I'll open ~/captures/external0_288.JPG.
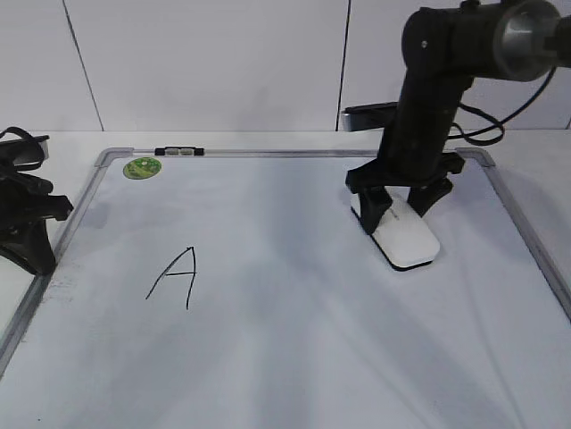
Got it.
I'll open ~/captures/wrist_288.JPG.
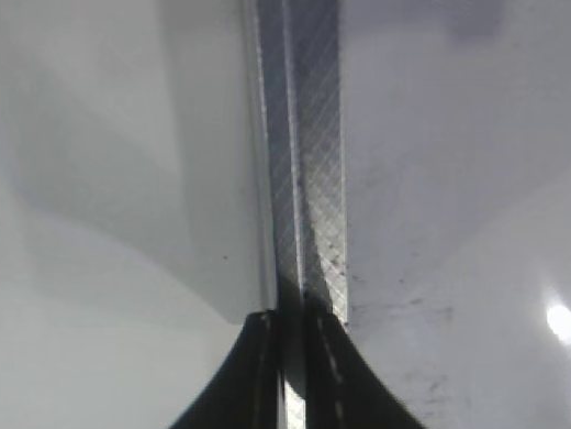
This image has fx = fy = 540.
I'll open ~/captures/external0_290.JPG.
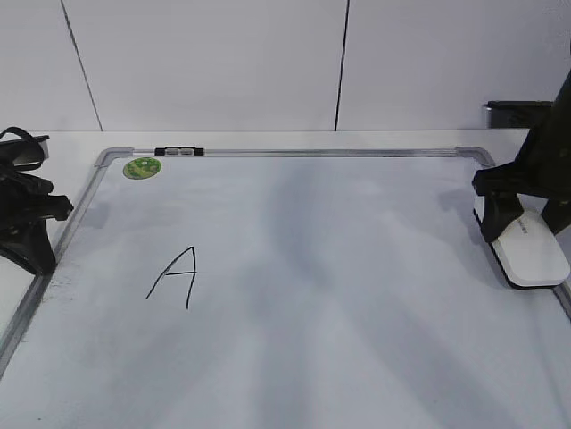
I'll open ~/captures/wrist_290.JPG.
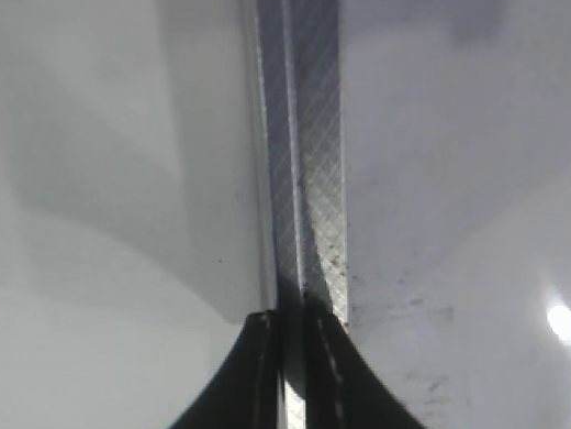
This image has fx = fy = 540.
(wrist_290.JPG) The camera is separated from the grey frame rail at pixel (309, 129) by 10.6 centimeters.
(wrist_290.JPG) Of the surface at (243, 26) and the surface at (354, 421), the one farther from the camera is the surface at (243, 26).
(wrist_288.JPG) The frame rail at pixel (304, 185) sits 10.9 centimeters from the camera.
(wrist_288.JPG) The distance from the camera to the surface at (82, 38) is 9.7 centimeters.
